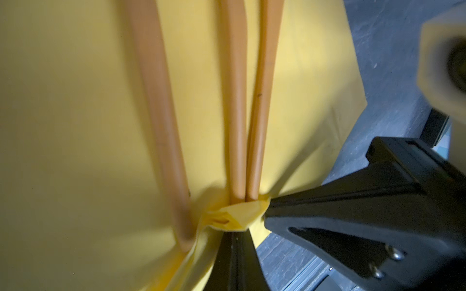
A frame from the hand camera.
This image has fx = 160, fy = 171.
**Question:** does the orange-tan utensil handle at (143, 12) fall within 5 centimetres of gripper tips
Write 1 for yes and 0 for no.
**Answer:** 0

